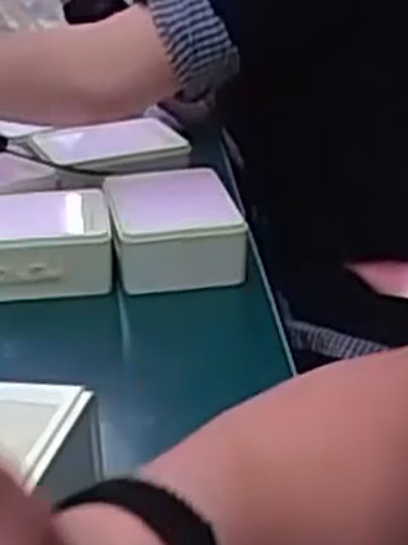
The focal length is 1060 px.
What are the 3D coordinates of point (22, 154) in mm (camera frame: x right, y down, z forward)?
(-165, -106, 970)

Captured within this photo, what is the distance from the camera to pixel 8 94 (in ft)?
2.967

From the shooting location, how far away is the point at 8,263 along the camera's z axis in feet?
2.761

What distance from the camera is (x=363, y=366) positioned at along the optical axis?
0.386 metres

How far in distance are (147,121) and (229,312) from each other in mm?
255

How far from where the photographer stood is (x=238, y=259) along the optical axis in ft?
2.849

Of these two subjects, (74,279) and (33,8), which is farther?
(33,8)

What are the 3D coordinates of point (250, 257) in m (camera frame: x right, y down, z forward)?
(0.037, -0.011, 0.873)

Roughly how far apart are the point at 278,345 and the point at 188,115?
285mm

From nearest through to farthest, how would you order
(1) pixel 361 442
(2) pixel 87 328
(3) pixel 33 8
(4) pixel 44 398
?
(1) pixel 361 442 → (4) pixel 44 398 → (2) pixel 87 328 → (3) pixel 33 8

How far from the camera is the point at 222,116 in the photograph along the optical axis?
1.077 metres

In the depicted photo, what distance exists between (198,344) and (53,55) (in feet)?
0.843

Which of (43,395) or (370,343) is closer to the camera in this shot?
(43,395)

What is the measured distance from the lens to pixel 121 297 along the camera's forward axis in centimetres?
85.3

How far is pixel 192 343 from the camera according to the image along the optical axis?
86.1cm

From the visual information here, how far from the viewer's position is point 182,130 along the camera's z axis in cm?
108.4

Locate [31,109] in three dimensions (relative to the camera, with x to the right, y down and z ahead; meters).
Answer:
(-0.146, -0.137, 0.908)

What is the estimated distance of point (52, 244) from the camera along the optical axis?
83.7 cm

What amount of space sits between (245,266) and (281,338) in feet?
0.237

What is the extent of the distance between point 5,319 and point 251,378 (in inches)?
8.18

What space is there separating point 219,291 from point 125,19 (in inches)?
8.87

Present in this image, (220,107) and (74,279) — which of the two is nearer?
(74,279)

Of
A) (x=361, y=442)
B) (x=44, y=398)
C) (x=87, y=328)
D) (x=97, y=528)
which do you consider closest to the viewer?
(x=97, y=528)
